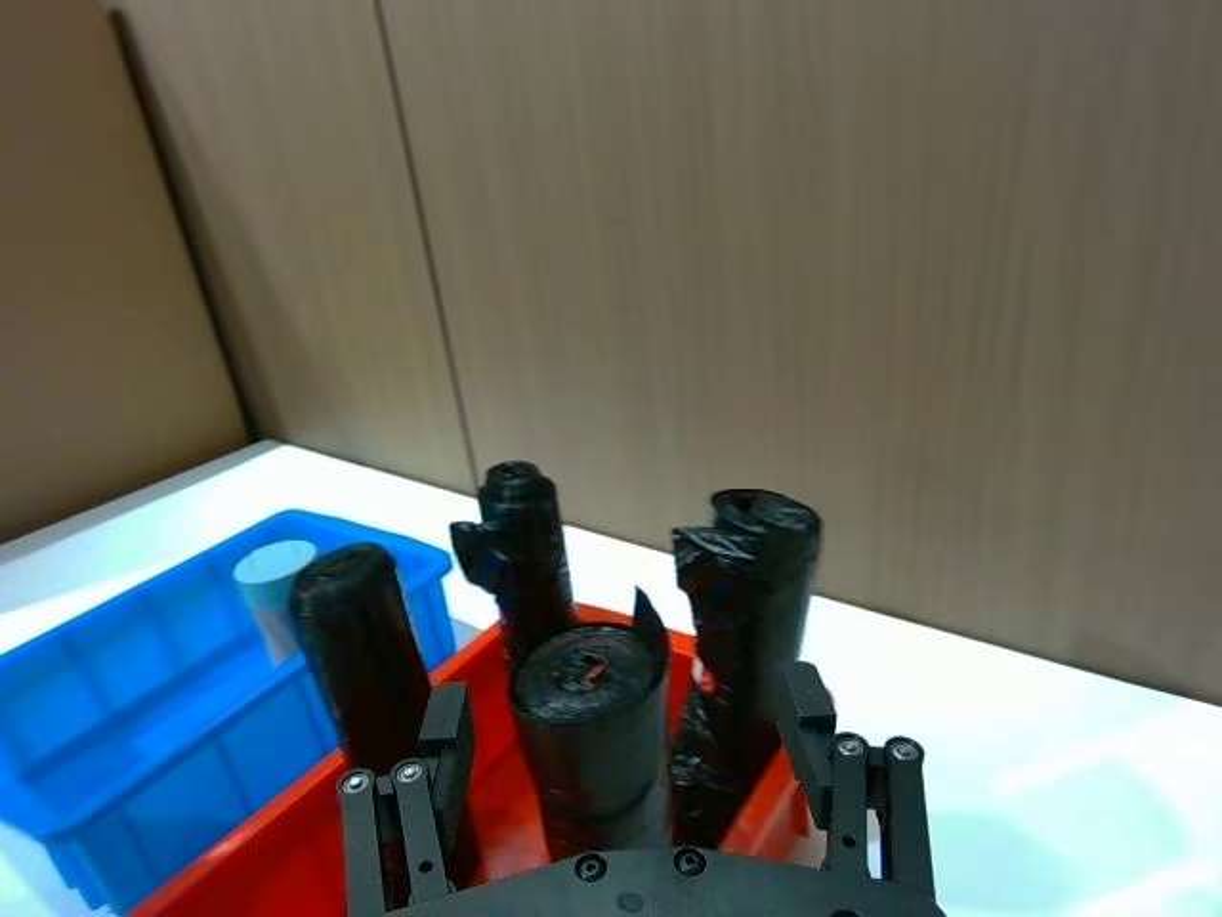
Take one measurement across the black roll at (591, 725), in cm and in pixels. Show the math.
Real size: about 4.2 cm
Opposite edges: (517, 735), (665, 716)
Apparent size = sqrt((665 - 517)^2 + (735 - 716)^2) = 149 px
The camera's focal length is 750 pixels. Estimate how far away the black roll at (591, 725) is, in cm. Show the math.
Depth = focal length * real size / apparent size = 750 * 4.2 / 149 = 21.1 cm
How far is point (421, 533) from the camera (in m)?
0.67
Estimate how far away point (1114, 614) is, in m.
0.40
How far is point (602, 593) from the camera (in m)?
0.56
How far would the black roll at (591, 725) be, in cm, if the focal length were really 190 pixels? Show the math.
Depth = focal length * real size / apparent size = 190 * 4.2 / 149 = 5.4 cm
